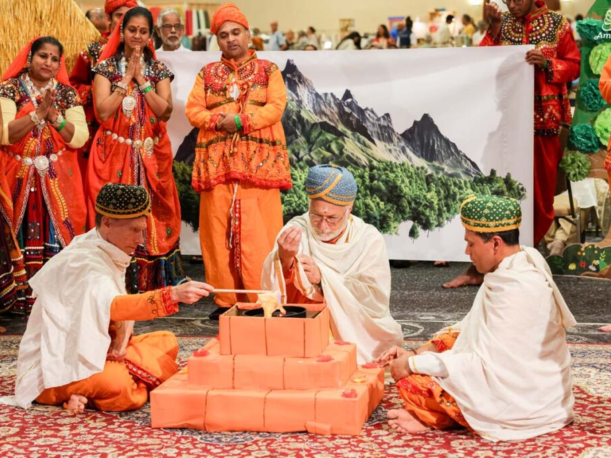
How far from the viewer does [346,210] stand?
4.24 metres

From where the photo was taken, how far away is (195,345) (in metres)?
4.90

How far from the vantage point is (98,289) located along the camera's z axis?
3.70 metres

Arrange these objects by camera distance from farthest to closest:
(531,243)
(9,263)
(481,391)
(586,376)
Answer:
(531,243) → (9,263) → (586,376) → (481,391)

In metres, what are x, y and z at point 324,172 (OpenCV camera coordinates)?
(0.09, -0.25, 4.13)

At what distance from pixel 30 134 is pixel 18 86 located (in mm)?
298

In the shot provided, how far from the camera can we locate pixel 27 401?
12.6 ft

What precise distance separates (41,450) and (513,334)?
1.76 metres

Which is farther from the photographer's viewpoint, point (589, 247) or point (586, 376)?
point (589, 247)

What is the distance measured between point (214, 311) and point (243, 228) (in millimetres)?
551

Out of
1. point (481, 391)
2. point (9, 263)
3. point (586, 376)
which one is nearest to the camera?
point (481, 391)

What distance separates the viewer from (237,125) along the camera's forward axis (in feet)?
18.0

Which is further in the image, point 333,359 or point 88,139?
point 88,139

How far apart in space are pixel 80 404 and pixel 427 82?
3.80m

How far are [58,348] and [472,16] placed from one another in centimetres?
1603

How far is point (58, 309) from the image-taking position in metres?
3.79

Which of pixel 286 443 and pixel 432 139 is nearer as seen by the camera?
pixel 286 443

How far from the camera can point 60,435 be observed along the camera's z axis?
11.5 feet

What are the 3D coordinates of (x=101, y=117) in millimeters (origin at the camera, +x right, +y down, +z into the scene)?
(-1269, -697, 5732)

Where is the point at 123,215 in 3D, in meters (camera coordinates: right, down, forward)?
(-0.75, -0.05, 3.77)

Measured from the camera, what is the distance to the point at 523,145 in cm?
642

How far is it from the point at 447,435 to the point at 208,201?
2.68 metres

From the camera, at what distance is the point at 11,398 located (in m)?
3.93
